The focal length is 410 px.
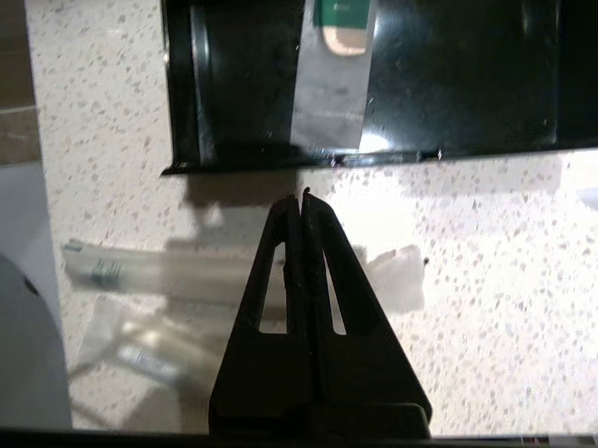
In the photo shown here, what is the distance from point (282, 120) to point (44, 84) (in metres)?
0.157

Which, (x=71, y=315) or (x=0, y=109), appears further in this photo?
(x=0, y=109)

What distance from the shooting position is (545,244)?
0.242 meters

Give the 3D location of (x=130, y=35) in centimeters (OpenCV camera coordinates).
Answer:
(-10.5, -11.8, 24.3)

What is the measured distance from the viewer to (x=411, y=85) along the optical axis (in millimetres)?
230

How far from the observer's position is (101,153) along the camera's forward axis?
9.80 inches

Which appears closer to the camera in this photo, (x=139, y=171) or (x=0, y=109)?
(x=139, y=171)

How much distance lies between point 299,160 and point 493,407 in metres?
0.188

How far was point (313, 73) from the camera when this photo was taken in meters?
0.225

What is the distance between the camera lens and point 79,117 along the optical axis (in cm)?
24.7

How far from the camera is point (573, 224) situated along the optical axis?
0.790 feet

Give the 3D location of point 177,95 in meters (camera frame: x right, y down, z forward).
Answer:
(-0.062, -0.066, 0.202)

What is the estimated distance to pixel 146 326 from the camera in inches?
9.88

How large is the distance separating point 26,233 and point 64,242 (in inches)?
12.41

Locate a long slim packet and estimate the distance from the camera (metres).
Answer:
[160,274], 0.237 metres

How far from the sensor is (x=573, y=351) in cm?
24.5

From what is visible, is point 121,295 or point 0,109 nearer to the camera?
point 121,295

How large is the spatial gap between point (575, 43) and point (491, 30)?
1.57 inches
